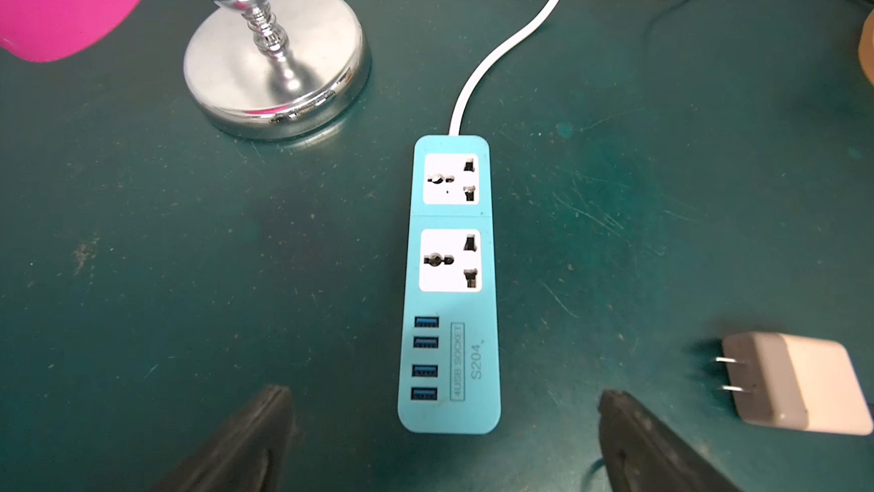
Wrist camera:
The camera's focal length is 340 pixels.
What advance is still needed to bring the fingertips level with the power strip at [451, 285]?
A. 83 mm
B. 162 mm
A.

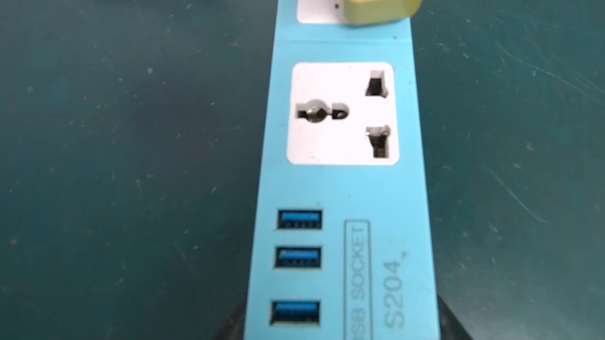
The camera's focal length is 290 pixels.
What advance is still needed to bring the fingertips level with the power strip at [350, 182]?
6 mm

